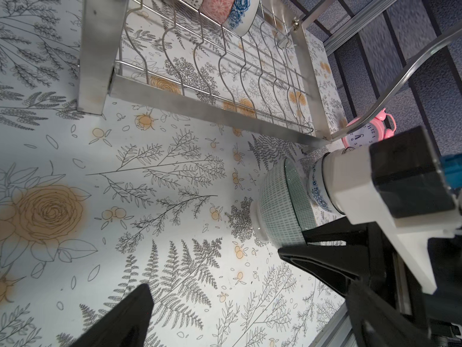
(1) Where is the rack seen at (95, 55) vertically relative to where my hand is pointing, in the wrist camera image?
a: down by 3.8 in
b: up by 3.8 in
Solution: b
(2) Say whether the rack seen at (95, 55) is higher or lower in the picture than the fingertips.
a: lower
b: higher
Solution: b
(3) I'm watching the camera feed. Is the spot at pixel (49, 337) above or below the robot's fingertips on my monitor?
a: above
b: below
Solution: b
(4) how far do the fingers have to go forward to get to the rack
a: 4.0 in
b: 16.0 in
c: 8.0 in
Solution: a
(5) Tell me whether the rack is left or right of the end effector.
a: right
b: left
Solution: b
